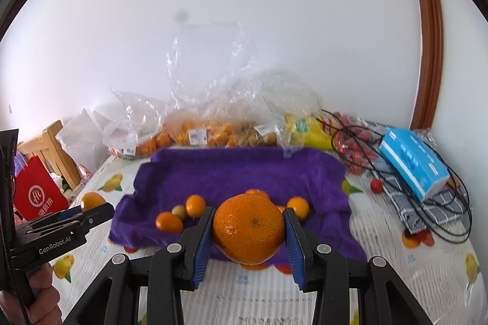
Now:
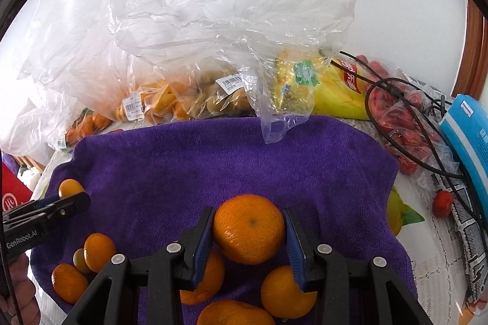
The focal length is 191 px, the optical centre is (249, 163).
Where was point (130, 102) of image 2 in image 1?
[195, 132]
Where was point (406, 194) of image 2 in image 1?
[352, 181]
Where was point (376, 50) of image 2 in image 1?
[348, 107]
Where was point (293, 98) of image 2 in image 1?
[295, 139]
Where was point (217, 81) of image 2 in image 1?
[254, 127]
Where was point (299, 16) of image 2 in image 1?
[300, 102]
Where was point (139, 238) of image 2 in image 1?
[219, 200]
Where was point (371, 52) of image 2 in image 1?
[344, 108]
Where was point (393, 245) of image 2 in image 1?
[338, 189]
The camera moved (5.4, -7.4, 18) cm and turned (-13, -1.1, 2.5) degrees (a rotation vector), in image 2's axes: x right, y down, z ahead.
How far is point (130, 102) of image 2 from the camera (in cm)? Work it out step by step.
Same point in image 1: (195, 132)
Lens distortion: too large to triangulate
Estimated depth ≈ 23.8 cm
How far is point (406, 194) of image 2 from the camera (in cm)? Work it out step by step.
Same point in image 1: (352, 181)
Lens distortion: too large to triangulate
Estimated depth ≈ 13.2 cm
